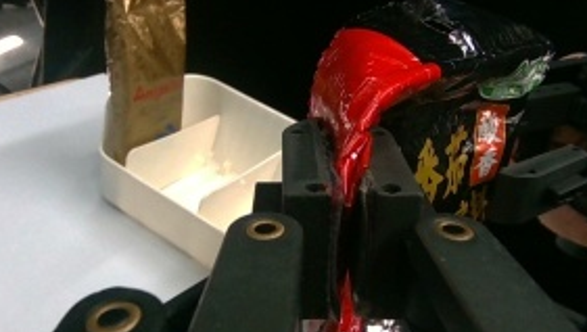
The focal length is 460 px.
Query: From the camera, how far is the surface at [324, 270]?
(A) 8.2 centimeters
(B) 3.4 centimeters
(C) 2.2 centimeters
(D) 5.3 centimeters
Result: A
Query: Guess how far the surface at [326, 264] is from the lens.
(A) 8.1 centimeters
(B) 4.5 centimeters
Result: A
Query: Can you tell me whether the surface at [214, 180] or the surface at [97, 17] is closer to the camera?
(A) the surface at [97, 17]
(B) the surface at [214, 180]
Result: B
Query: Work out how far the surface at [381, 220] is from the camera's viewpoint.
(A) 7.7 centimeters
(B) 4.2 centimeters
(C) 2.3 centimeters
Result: A
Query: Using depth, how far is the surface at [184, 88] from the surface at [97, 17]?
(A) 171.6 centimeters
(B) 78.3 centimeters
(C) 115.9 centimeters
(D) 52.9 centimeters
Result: C
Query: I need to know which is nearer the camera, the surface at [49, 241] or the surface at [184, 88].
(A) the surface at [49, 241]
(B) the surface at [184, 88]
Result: A
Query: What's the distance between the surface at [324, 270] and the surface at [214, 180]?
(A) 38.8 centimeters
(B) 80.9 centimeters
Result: A
